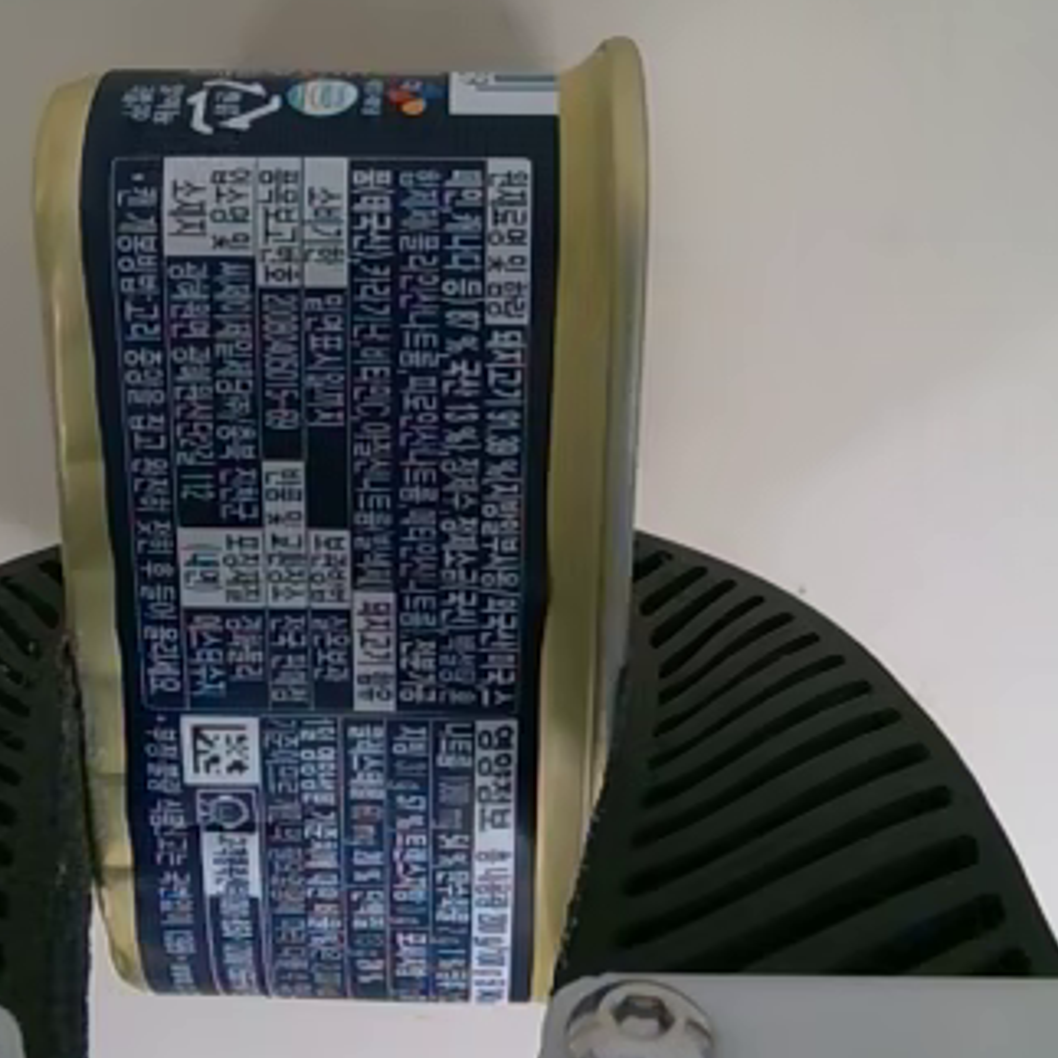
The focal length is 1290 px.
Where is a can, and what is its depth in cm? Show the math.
Position in the image: (335, 479)
Opposite edges: (334, 72), (382, 1001)
Size in pixels = √((382 - 334)² + (1001 - 72)²) = 930 px
Real size ≈ 8.0 cm
Distance = focal length × real size / size in pixels = 1290 × 8.0 / 930 = 11.1 cm
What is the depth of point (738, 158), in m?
0.17
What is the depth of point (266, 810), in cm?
11.1
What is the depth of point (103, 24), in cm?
15.4
